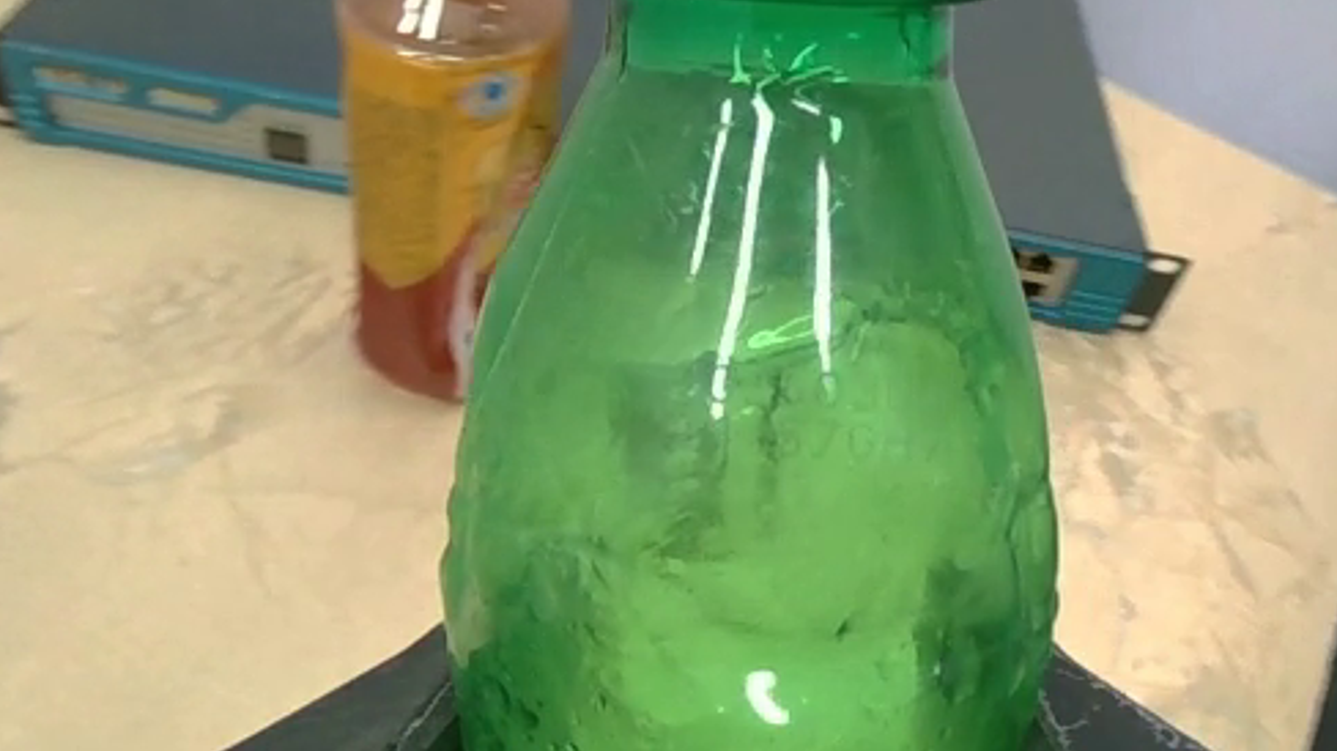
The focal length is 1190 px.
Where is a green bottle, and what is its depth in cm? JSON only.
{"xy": [749, 563], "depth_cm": 8.2}
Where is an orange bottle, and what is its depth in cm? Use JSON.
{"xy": [450, 1], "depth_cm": 31.3}
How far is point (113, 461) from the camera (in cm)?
36.4
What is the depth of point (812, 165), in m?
0.080
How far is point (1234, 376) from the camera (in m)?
0.515
